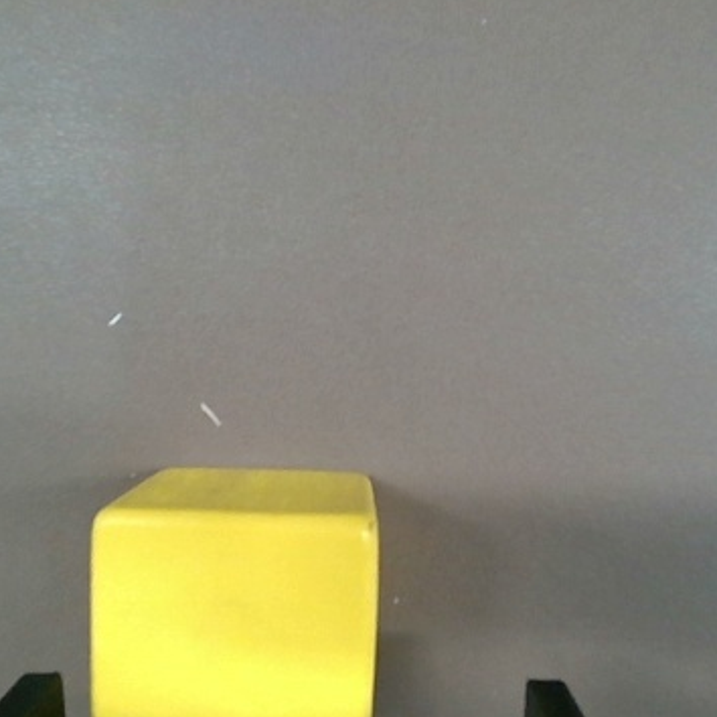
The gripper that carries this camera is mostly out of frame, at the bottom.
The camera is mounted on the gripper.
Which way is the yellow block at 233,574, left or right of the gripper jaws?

left

